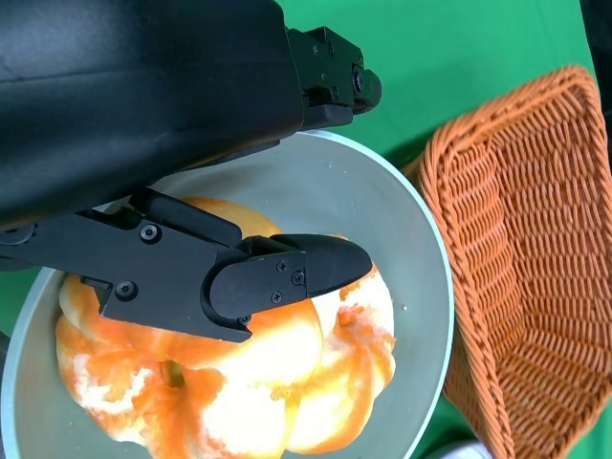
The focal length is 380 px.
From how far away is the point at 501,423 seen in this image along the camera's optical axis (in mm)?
255

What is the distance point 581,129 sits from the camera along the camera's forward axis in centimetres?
29.2

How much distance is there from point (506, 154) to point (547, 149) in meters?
0.032

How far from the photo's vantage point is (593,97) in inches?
11.06

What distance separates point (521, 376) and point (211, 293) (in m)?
0.360

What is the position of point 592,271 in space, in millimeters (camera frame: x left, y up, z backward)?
(-251, -36, -331)

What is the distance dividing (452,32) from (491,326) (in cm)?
26.5

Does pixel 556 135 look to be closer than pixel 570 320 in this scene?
Yes

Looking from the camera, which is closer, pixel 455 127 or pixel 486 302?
pixel 455 127

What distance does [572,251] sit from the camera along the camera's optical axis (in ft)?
1.093

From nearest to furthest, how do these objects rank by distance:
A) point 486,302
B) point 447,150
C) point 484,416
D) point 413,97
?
point 447,150, point 484,416, point 413,97, point 486,302

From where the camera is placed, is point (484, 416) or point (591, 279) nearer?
point (484, 416)

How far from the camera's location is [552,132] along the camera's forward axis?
30.2 centimetres

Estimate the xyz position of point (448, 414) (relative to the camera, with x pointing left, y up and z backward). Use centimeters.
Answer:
(-12.8, -17.3, -34.8)

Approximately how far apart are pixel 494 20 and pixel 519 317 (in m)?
0.284

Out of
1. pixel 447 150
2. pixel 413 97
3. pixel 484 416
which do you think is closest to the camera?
pixel 447 150

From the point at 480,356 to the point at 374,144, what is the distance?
161 millimetres

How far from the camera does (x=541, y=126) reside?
303mm

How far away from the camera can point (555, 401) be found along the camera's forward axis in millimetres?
330

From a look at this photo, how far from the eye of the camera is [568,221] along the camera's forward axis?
0.324m

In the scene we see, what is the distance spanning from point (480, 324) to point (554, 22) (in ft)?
1.089

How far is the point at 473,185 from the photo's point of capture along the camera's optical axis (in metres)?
0.323

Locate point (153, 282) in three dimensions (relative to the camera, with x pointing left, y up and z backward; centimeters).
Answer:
(4.1, -1.3, -9.7)
